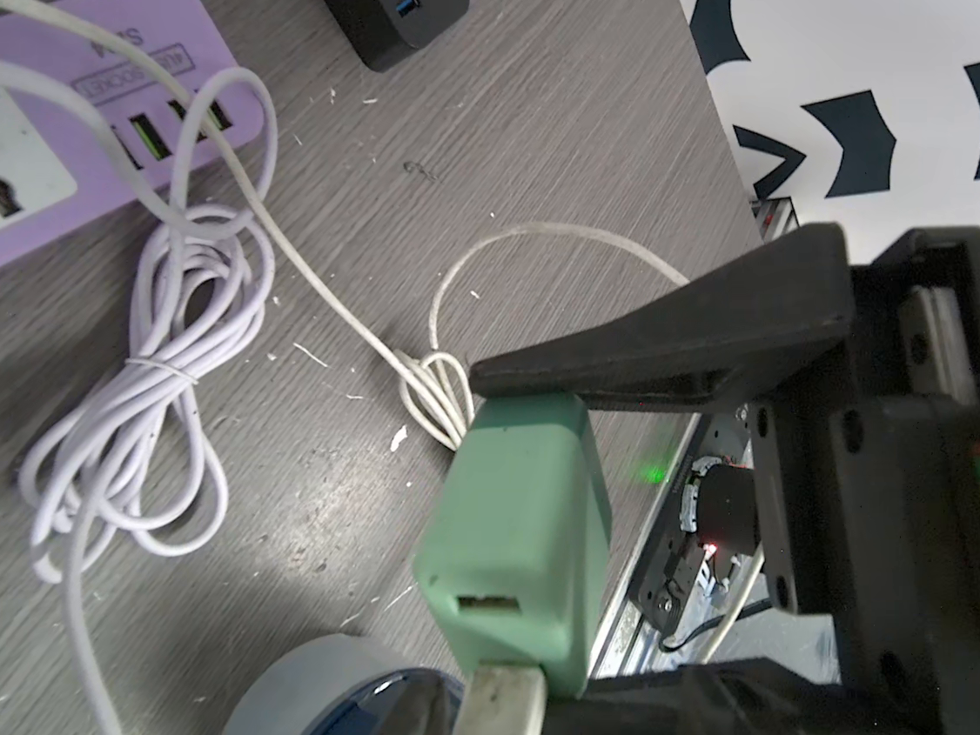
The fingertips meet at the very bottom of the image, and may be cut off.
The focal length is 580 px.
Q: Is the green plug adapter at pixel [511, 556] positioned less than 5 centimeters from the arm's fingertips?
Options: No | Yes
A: Yes
